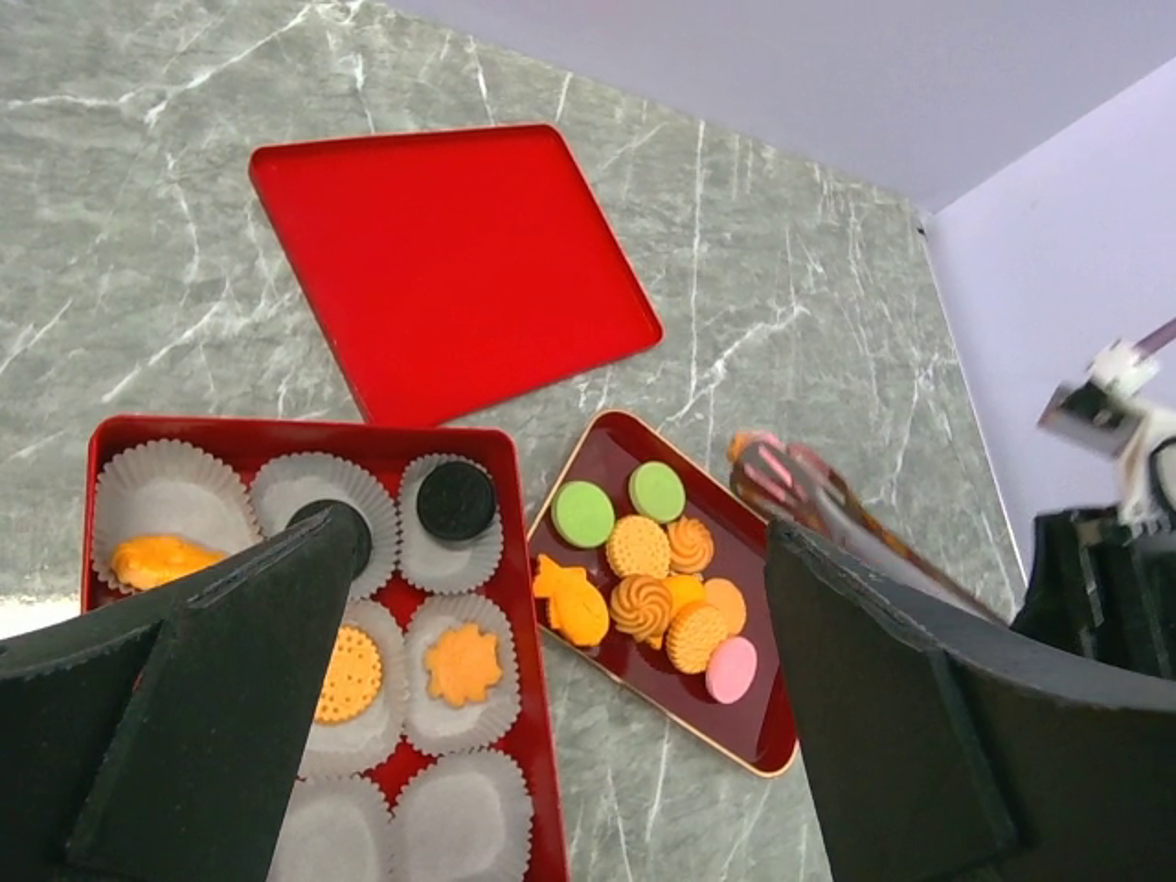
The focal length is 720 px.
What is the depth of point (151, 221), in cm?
39.9
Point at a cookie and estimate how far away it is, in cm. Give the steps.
Pixel: (638, 552)
Edges: (637, 515), (637, 574)
Span in the image = 574 - 515 = 59 px
Actual span ≈ 3.9 cm
Depth = focal length × actual span / span in the image = 720 × 3.9 / 59 = 47.6 cm
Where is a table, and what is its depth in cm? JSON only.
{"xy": [791, 276], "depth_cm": 68.9}
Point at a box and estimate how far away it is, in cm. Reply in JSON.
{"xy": [276, 430], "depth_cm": 35.3}
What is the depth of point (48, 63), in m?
0.398
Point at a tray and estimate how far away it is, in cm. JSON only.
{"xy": [767, 726], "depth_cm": 49.9}
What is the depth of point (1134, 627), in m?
0.280
